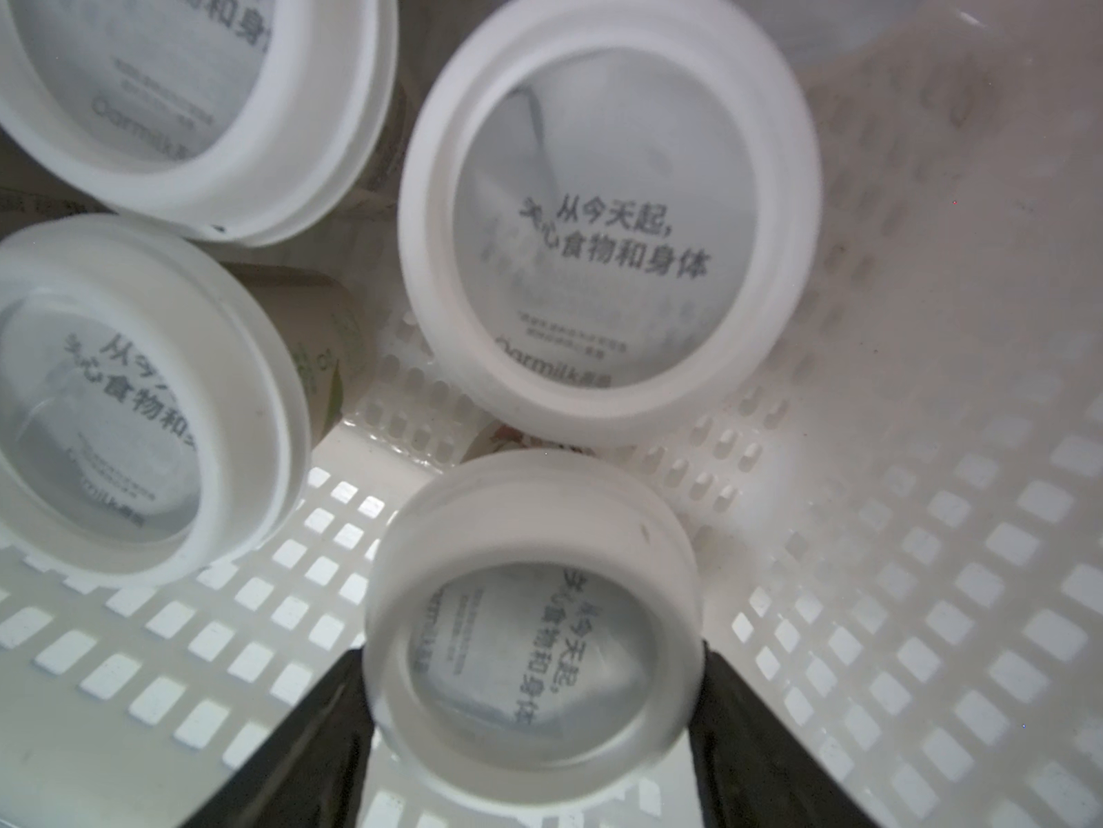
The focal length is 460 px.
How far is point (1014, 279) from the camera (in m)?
0.116
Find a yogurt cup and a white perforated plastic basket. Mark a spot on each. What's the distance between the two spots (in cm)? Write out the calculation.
Yogurt cup: pixel (126, 412), depth ≈ 9.5 cm
White perforated plastic basket: pixel (926, 495), depth ≈ 11.8 cm
Gap in the image plane ≈ 18.5 cm
Depth gap = 11.8 - 9.5 = 2.3 cm
Total distance = √(gap in the image plane² + depth gap²) = √(18.5² + 2.3²) = 18.6 cm
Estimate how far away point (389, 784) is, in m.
0.099
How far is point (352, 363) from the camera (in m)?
0.136
